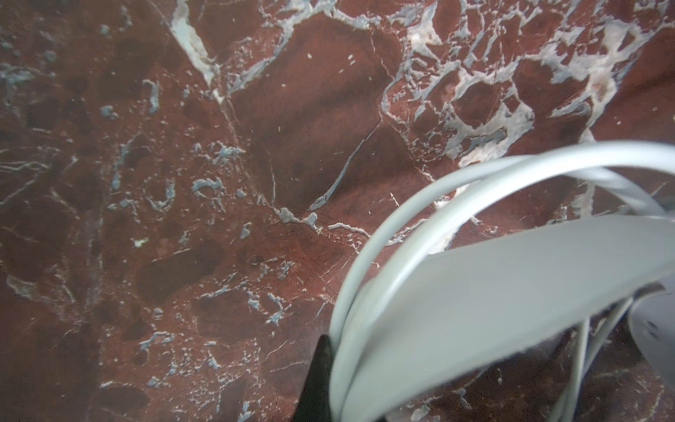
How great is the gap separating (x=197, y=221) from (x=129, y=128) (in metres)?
0.058

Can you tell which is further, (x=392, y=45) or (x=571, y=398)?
(x=571, y=398)

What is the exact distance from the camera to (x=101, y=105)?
0.126 m

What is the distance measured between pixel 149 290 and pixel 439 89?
0.632 feet

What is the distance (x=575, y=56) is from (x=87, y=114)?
0.867ft

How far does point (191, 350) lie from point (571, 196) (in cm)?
23.4

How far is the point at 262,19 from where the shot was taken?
0.405 feet

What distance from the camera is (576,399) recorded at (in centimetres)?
14.6

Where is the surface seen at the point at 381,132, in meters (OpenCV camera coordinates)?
(0.024, -0.040, 0.129)

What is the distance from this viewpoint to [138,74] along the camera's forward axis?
12.5 cm

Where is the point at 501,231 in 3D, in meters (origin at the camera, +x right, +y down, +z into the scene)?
(0.094, 0.011, 0.136)

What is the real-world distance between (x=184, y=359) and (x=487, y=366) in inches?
7.09

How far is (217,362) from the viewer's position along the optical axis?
0.457 ft

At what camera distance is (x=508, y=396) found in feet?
0.475

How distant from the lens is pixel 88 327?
0.136 metres

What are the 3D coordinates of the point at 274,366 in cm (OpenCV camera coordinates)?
(-3.8, 8.6, 14.0)

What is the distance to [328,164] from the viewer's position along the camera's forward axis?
0.130m

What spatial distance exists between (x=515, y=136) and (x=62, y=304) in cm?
27.0

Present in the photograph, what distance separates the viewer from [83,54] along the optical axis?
0.123 m
